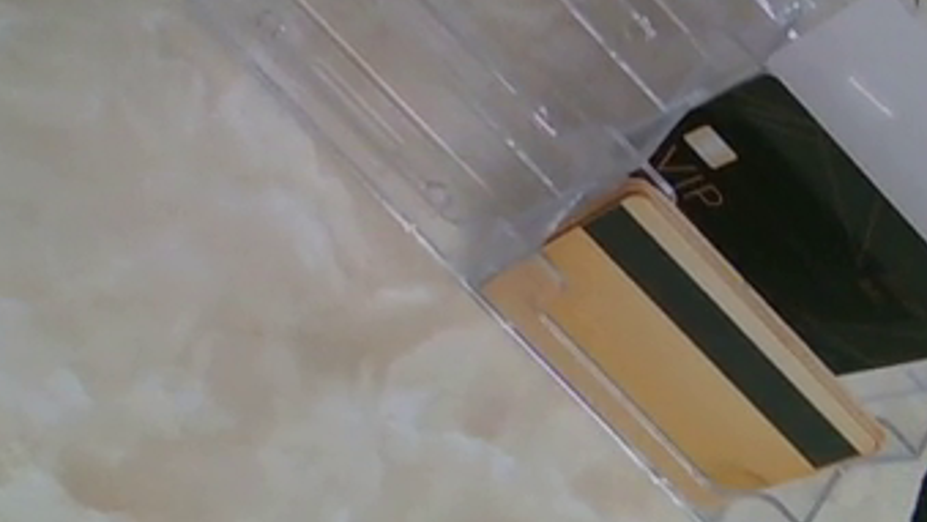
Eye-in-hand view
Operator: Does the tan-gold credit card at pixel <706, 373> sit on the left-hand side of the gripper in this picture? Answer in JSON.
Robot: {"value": false}
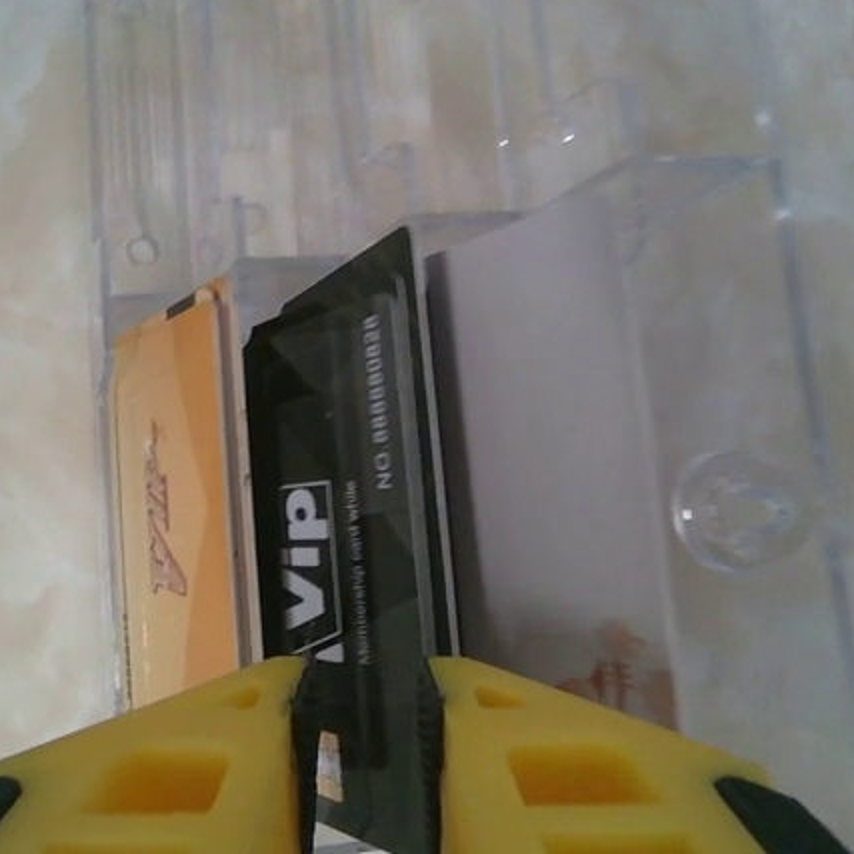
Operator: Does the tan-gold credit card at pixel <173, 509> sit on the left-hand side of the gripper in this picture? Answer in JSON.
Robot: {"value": true}
